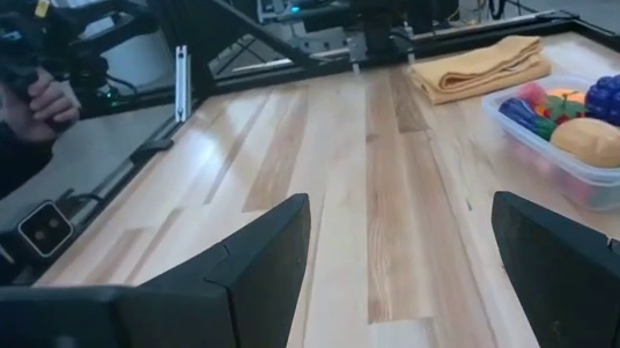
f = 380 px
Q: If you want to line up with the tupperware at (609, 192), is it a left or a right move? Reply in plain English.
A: From what I can see, right.
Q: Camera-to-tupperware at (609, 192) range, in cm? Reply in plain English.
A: About 29.0 cm from the camera.
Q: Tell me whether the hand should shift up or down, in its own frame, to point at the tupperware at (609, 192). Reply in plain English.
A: It's down.
